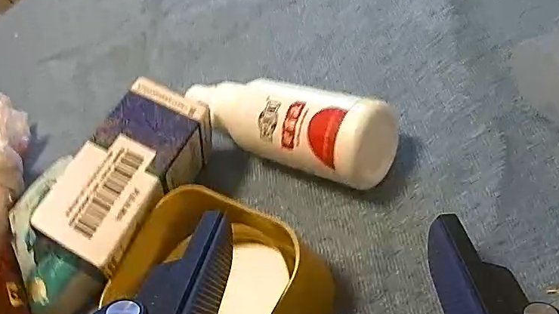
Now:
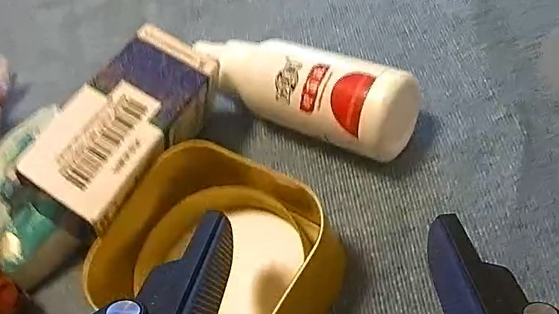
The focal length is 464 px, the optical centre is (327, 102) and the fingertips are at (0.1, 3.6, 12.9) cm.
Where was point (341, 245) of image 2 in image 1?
[329, 272]
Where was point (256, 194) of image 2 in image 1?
[248, 229]
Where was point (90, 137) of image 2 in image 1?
[94, 190]
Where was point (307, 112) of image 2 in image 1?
[288, 148]
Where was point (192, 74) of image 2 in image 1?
[183, 121]
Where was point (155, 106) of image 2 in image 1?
[151, 155]
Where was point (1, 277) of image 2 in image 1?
out of view
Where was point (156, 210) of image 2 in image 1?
[158, 252]
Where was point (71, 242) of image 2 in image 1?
[90, 285]
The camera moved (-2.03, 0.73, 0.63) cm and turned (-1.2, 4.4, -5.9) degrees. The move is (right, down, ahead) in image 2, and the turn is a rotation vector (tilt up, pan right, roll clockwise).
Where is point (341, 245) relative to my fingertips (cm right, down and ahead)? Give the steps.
In image 1: (329, 272)
Lens distortion: small
Without the rotation = (329, 272) rotated by (1.2, -4.4, 5.9) degrees = (277, 259)
Disparity in x = 277 - 341 = -64 px
Pixels from centre = 277 - 327 = -50 px
Depth = (focal length · move right - pixels from centre · move ahead) / disparity = (464 · (-2.03) - (-50) · 0.63) / (-64) = (-941.92 - (-31.5)) / (-64) = -910.42 / (-64) = 14.2 cm
Right of the camera = (x - centre x) · depth / focal length = (341 - 327) · 14.2 / 464 = 0.4 cm
Down from the camera = (y - centre y) · depth / focal length = (245 - 102) · 14.2 / 464 = 4.4 cm
Offset = (right, down, depth) - fingertips = (0.4, 4.4, 14.2) - (0.1, 3.6, 12.9) = (0.3, 0.8, 1.3) cm
Between the fingers? maybe
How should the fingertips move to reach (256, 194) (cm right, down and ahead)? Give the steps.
In image 1: (248, 229)
Lens distortion: small
Without the rotation = (248, 229) rotated by (1.2, -4.4, 5.9) degrees = (199, 210)
Disparity in x = 199 - 256 = -57 px
Pixels from centre = 199 - 327 = -128 px
Depth = (focal length · move right - pixels from centre · move ahead) / disparity = (464 · (-2.03) - (-128) · 0.63) / (-57) = (-941.92 - (-80.64)) / (-57) = -861.28 / (-57) = 15.1 cm
Right of the camera = (x - centre x) · depth / focal length = (256 - 327) · 15.1 / 464 = -2.3 cm
Down from the camera = (y - centre y) · depth / focal length = (194 - 102) · 15.1 / 464 = 3.0 cm
Offset = (right, down, depth) - fingertips = (-2.3, 3.0, 15.1) - (0.1, 3.6, 12.9) = (-2.4, -0.6, 2.2) cm
Between the fingers? no
